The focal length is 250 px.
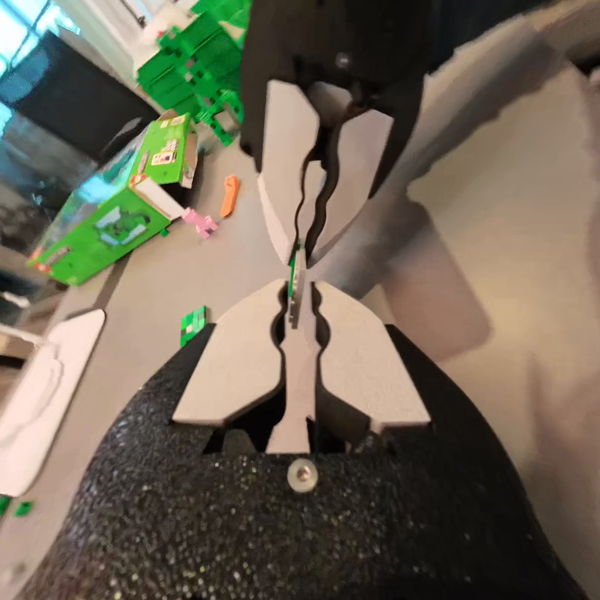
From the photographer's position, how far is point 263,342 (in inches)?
3.42

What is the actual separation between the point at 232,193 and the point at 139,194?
0.137m

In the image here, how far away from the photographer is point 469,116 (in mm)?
216

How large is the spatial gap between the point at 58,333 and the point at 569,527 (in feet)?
1.958

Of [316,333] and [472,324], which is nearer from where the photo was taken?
[316,333]

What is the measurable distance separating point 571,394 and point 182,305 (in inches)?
12.59

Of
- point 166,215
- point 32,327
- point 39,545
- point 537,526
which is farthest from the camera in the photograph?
point 32,327

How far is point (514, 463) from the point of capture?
0.115 meters

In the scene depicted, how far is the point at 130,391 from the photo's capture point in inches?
10.52

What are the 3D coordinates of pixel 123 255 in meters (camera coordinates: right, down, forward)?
(-0.314, -0.079, 0.449)

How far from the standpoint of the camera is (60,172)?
8.935 ft

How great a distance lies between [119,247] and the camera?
0.428 meters

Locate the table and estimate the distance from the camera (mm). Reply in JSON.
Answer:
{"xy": [156, 292], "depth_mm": 337}

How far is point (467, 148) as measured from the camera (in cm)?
20.3

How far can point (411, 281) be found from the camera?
6.94 inches

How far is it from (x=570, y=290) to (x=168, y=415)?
0.630ft

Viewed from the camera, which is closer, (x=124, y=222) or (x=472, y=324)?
(x=472, y=324)

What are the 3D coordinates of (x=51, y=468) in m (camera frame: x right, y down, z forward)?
(-0.266, 0.180, 0.269)
